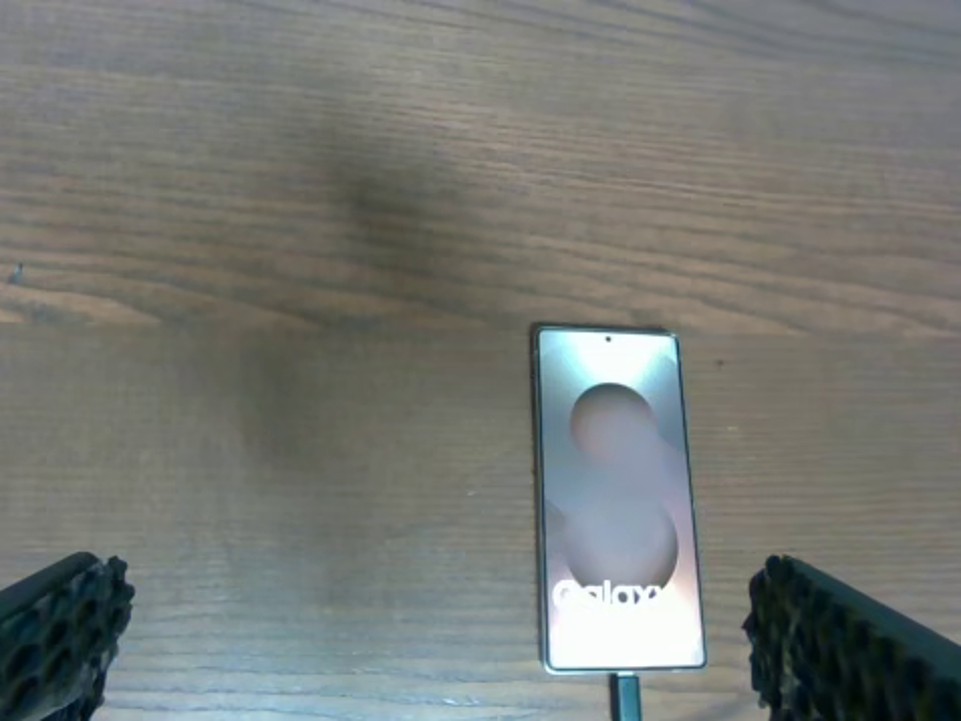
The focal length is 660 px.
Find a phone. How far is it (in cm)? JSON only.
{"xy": [619, 577], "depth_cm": 30.5}
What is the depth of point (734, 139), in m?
0.40
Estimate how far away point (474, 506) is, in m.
0.31
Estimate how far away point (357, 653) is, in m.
0.29
